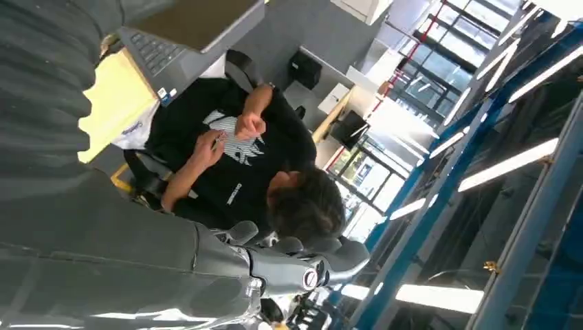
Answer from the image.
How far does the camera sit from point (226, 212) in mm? 967 mm
